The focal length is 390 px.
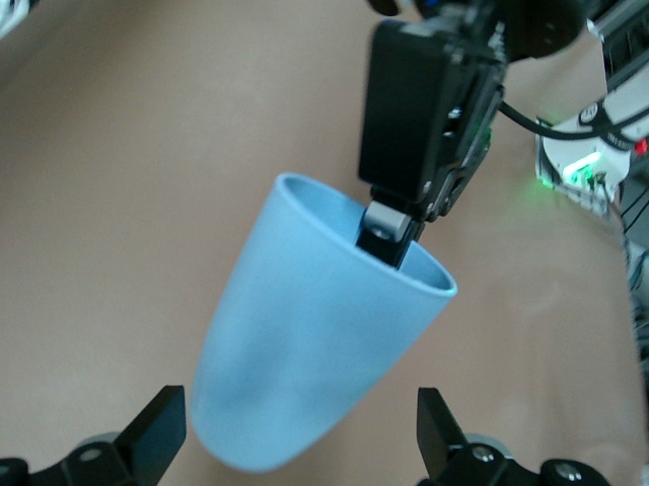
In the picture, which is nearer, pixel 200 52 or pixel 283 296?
pixel 283 296

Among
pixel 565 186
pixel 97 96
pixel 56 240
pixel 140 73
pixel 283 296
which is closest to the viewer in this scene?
pixel 283 296

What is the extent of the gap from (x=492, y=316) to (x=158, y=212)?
553 millimetres

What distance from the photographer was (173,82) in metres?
0.60

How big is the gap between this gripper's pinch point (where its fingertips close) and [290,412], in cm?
9.7

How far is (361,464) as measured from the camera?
0.50m

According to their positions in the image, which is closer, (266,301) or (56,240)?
(266,301)

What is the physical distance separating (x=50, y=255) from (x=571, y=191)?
992 mm

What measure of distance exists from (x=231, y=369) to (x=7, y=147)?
44.7cm

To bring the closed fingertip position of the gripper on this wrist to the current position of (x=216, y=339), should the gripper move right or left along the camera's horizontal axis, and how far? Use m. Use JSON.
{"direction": "left", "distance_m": 0.063}

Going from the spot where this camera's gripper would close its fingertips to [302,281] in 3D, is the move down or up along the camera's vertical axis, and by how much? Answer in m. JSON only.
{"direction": "up", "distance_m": 0.043}

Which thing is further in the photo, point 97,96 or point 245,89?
point 245,89

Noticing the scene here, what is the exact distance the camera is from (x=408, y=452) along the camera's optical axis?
0.53 metres

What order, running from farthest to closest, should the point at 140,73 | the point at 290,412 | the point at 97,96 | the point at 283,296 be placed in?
the point at 140,73 → the point at 97,96 → the point at 290,412 → the point at 283,296

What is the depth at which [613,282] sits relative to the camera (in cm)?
82.8

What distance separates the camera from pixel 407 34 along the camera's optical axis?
0.641ft

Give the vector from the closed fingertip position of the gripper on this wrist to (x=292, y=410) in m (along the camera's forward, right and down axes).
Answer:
(0.085, -0.012, 0.042)

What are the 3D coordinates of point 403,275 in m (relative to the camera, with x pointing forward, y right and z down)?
(0.206, 0.039, 0.015)

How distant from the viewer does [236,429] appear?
262 millimetres

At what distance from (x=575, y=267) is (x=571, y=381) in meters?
0.24

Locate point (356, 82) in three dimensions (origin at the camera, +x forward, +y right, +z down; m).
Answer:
(0.750, 0.055, -0.316)

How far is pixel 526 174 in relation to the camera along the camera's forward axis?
2.789 ft

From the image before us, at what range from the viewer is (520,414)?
2.030 ft

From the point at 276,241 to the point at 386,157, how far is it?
0.272 feet

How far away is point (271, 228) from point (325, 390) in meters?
0.10

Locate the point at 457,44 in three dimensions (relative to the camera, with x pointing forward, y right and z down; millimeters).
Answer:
(197, 66, -103)

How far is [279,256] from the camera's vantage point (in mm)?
220
